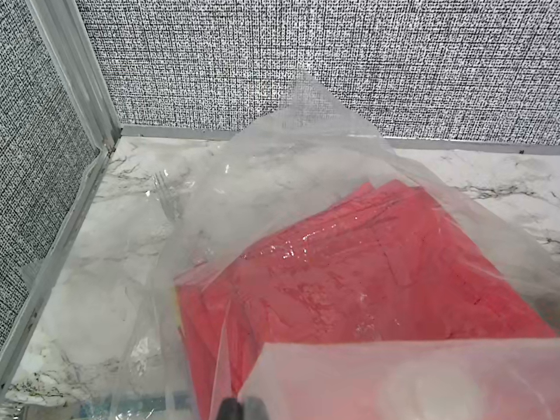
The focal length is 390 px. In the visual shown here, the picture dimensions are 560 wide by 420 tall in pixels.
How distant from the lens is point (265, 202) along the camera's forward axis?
50.1 cm

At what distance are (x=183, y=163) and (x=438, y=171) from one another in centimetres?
34.2

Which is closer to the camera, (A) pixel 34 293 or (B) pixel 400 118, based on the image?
(A) pixel 34 293

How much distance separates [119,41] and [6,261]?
0.310 metres

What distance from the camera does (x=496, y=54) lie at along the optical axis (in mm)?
515

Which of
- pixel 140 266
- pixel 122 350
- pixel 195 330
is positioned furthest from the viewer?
pixel 140 266

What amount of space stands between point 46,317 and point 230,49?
0.386 meters

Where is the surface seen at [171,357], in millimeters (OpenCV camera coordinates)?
(-110, 138, 386)

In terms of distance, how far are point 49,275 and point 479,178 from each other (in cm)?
55.7

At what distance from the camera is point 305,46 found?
515mm

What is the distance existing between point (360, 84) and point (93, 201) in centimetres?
39.3

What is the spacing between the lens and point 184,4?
1.567ft

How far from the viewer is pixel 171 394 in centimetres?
36.8

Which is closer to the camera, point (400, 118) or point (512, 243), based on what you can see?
point (512, 243)

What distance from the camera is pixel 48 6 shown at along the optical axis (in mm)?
443

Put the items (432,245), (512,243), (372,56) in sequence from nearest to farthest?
1. (432,245)
2. (512,243)
3. (372,56)

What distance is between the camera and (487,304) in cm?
32.6

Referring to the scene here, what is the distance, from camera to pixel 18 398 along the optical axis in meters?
0.358

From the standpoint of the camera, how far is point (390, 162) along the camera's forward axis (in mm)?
533

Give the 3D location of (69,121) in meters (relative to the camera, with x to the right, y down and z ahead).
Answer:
(-0.309, -0.122, 0.531)

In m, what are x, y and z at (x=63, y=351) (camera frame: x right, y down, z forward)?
(-0.226, 0.138, 0.385)

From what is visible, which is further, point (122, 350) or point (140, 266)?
point (140, 266)

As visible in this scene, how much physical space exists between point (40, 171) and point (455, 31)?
55.2cm
